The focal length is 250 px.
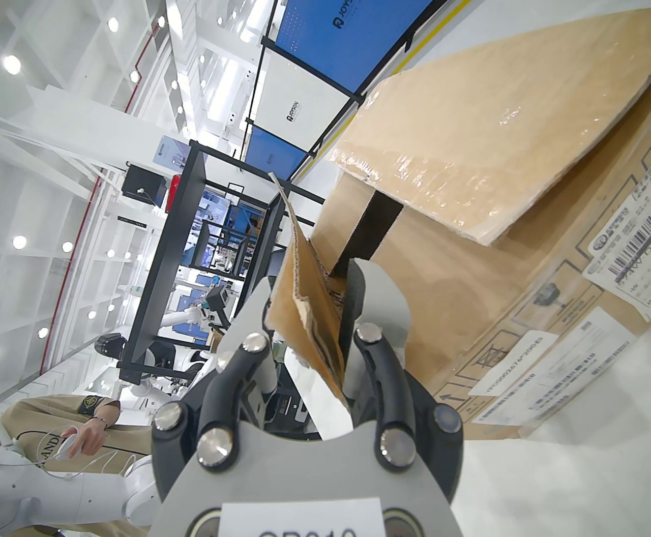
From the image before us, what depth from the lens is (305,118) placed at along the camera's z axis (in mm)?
2945

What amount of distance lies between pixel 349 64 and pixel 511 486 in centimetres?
291.4

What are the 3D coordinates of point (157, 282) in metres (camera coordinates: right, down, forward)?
(-0.548, 0.018, 0.892)

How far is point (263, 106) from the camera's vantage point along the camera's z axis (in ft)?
9.270

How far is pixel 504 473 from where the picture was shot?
20.8 centimetres

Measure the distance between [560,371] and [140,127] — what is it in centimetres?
476.3

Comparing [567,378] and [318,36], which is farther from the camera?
[318,36]

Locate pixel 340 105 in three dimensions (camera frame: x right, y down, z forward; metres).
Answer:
(0.343, -1.952, 2.653)

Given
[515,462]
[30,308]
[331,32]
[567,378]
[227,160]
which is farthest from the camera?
[30,308]

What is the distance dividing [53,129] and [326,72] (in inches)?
141.53

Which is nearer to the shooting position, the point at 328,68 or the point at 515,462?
the point at 515,462

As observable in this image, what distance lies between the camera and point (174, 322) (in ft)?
5.163

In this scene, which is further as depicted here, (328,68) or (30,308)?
(30,308)

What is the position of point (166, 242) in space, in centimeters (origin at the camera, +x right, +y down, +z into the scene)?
(-49.1, -11.9, 83.8)

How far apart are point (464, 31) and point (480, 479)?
6.976 ft

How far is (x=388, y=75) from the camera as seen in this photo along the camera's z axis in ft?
6.699

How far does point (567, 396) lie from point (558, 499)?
0.259 feet

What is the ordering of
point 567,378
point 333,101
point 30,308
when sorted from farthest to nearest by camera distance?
point 30,308 > point 333,101 > point 567,378

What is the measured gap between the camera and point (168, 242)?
0.847 meters

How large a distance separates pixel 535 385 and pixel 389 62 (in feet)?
9.381

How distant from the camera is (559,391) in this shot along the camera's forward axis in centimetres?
16.6

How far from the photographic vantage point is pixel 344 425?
1.430 ft

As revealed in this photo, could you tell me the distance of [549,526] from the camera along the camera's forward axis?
0.541ft
